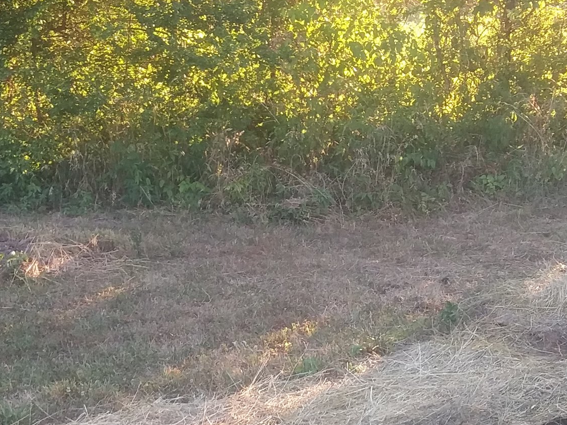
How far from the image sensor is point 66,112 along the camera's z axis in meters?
8.96

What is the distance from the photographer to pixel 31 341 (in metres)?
5.28

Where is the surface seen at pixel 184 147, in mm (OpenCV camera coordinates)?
(-987, -648, 8850)

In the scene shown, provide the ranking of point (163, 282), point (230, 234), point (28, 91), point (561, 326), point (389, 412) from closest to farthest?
point (389, 412) → point (561, 326) → point (163, 282) → point (230, 234) → point (28, 91)

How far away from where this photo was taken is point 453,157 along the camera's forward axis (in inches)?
355

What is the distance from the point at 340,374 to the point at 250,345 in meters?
0.67

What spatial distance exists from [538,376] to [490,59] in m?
5.85

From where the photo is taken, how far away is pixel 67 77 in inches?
352

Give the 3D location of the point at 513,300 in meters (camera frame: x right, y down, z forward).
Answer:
(1.44, 0.56, 5.62)

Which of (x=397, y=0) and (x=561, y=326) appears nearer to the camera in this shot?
(x=561, y=326)

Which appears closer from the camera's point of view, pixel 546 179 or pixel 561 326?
pixel 561 326

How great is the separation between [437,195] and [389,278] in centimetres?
221

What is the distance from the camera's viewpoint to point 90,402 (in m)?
4.47

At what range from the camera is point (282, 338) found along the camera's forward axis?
5366mm

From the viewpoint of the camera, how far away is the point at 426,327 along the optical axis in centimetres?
547

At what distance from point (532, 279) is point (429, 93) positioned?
3518mm

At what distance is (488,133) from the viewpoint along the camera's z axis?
30.1 feet

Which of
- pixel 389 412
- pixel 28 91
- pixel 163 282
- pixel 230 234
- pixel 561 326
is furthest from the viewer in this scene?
pixel 28 91

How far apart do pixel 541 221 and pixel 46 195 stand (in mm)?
4716

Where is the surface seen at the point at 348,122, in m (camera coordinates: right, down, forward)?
(0.63, -0.88, 8.76)

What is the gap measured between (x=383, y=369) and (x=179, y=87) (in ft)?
16.8

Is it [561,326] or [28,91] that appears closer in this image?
[561,326]

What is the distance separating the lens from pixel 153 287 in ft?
20.7
